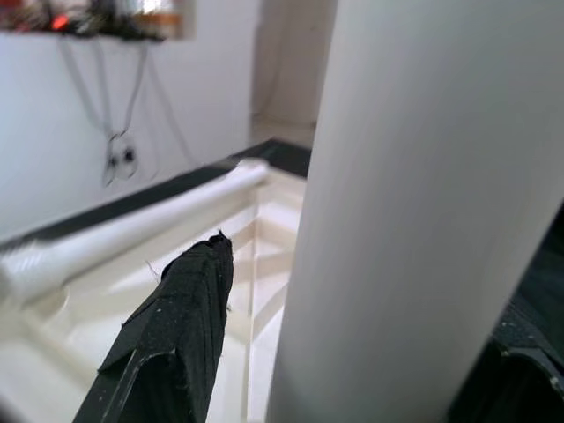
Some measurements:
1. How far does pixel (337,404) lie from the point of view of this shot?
6.6 centimeters
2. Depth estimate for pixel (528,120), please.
4.9 centimeters
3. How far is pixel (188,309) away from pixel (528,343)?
5.9 centimeters
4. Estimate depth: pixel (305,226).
6.7 centimeters
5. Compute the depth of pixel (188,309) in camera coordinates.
6.7 centimeters
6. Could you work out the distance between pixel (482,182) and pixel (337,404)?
4.7 centimeters
